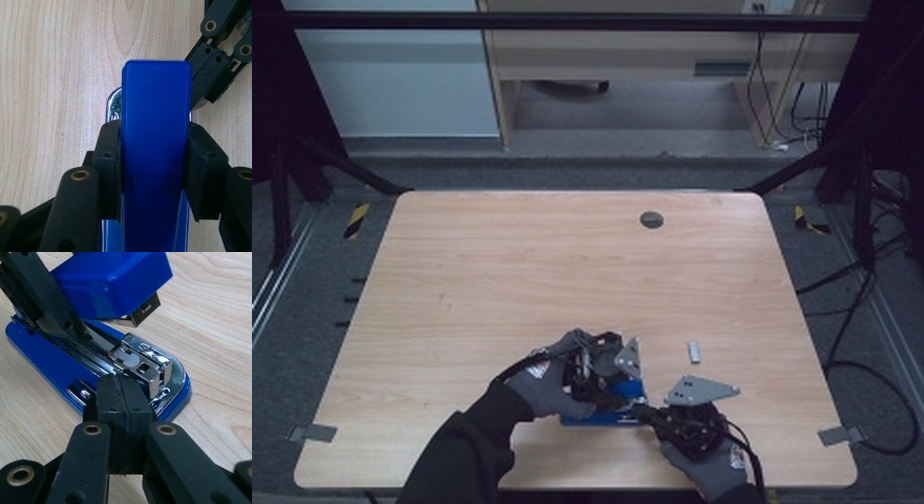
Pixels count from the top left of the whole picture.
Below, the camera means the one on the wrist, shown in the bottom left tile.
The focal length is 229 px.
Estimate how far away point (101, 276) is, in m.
0.06
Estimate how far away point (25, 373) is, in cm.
15.8
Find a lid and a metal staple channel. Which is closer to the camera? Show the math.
Lid: at (108, 280), depth: about 6.1 cm
Metal staple channel: at (141, 364), depth: about 11.1 cm
Comparison: 6.1 < 11.1
Closer: lid
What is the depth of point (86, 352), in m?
0.12
